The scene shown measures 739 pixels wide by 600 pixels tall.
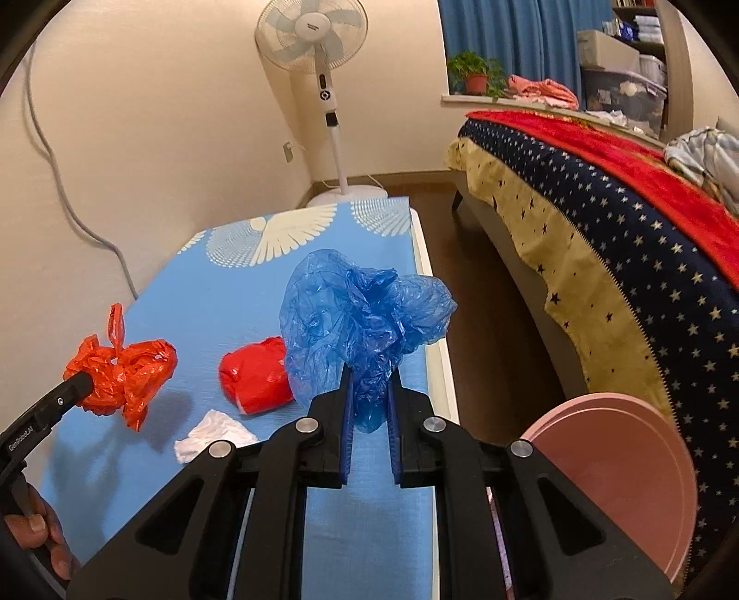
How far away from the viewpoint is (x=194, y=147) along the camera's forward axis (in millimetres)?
504

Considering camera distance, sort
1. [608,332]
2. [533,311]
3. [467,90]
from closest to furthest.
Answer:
[608,332]
[533,311]
[467,90]

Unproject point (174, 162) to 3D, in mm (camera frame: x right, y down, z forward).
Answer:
(-416, -302, 444)

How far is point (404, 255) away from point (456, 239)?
0.795 meters

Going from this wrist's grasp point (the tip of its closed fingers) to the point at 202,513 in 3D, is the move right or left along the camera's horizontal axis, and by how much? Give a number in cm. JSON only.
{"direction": "left", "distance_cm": 3.7}

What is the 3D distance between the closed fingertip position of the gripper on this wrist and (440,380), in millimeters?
107

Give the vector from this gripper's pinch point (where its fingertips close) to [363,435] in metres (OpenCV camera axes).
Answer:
(-0.005, 0.060, 0.063)

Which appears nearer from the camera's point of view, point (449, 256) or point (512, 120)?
point (512, 120)

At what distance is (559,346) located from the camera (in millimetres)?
396

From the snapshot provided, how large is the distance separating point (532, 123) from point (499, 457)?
730 millimetres

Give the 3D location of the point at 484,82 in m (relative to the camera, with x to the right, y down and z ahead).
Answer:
(0.676, -1.294, 1.178)

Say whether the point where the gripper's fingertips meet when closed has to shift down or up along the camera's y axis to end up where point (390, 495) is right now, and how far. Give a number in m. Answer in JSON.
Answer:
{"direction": "down", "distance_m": 0.088}

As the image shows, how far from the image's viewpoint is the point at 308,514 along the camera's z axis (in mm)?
150

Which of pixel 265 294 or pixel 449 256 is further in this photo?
pixel 449 256

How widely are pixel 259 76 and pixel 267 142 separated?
0.300 metres

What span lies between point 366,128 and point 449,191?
1.791 ft

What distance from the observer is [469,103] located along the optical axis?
113.2cm

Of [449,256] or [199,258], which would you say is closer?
[199,258]

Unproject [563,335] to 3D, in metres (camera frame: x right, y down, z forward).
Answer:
(0.314, 0.052, 0.380)

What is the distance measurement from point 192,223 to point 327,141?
1.022 m

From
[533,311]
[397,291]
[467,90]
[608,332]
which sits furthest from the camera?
[467,90]

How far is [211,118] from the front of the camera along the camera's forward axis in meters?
0.552

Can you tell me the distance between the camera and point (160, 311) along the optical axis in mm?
342

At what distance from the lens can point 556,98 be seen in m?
1.012

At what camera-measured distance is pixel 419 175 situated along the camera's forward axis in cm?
141.7

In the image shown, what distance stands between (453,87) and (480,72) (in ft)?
0.669

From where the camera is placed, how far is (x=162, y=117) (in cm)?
37.2
